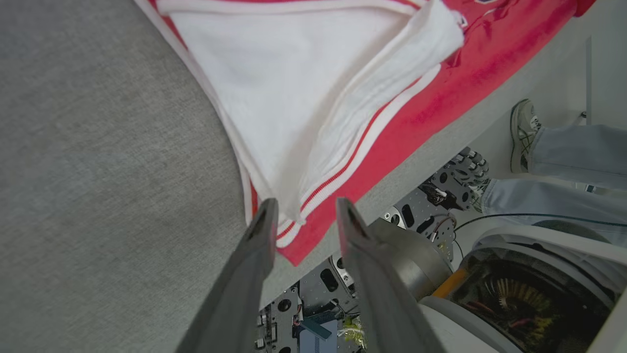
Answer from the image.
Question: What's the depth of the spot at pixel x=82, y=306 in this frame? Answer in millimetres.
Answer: around 123 mm

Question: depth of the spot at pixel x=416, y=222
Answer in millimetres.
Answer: around 584 mm

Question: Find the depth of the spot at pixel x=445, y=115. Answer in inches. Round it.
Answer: around 8 in

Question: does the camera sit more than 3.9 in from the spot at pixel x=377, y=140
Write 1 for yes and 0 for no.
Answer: 1

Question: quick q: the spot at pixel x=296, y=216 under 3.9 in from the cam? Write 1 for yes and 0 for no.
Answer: 0

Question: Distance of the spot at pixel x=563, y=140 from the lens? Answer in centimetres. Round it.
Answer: around 99 cm

